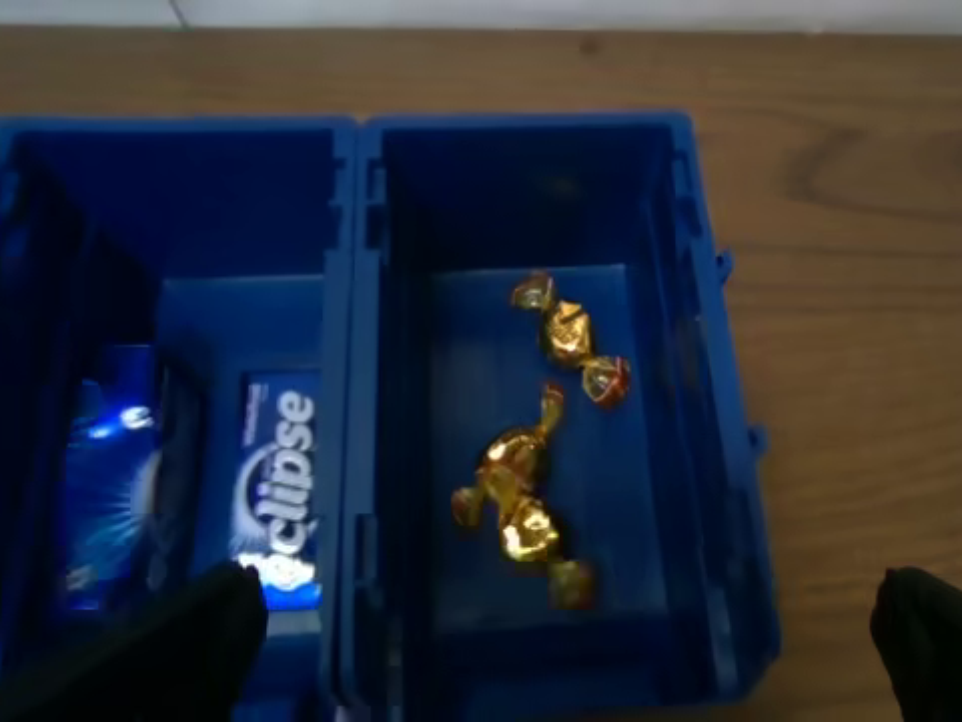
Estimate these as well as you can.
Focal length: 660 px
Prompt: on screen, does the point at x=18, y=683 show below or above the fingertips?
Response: below

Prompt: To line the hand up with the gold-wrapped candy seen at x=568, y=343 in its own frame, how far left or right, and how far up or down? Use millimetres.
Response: left 6 and down 34

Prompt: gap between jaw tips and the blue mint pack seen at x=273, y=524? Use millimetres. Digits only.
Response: 130

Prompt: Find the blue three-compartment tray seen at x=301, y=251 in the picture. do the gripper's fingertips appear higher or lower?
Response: lower

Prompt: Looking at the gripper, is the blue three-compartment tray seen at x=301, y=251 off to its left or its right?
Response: left

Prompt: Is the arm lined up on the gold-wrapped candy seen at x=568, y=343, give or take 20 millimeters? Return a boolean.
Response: false

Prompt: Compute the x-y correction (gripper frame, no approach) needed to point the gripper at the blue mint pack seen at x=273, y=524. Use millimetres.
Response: left 91 and down 58

